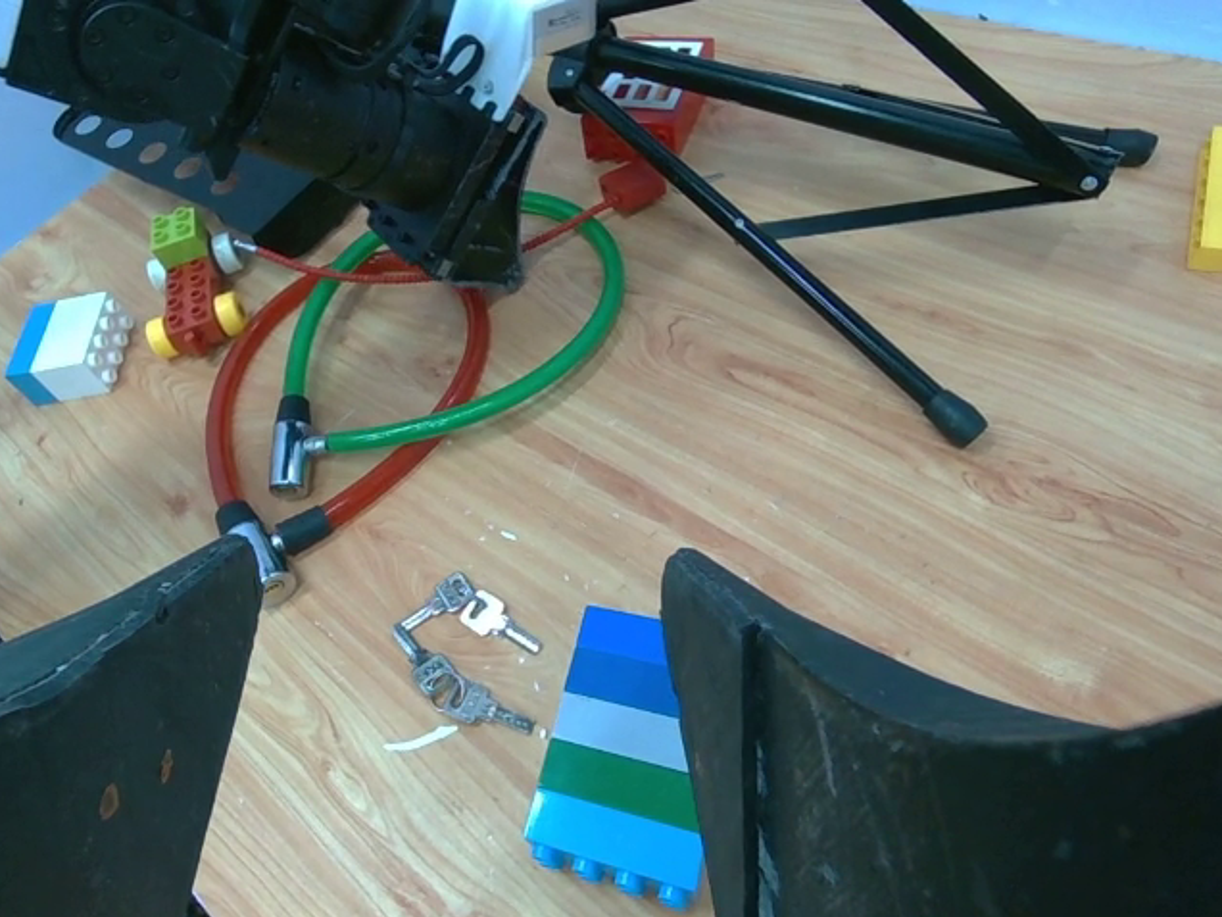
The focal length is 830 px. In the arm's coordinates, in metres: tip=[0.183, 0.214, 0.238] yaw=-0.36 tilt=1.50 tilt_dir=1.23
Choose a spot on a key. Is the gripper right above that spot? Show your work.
Key: at (488, 619)
Spot straight below the gripper: (590, 806)
Gap right in the image ≈ -0.045 m
Gap up in the image ≈ 0.091 m
Image right, in the arm's axes = (cos(yaw), sin(yaw)) = (cos(-0.36), sin(-0.36)) = (0.936, -0.352)
Image up, in the arm's axes = (-sin(yaw), cos(yaw)) = (0.352, 0.936)
Move = gap right × image right + gap up × image up = -0.045 × (0.936, -0.352) + 0.091 × (0.352, 0.936) = (-0.010, 0.101) m
Target = tip + move = (0.183, 0.214) + (-0.010, 0.101) = (0.173, 0.315) m
Length of the move = √((-0.010)² + 0.101²) = 0.101 m
Lined up (within 0.02 m)? 0.101 ≥ 0.02, so no
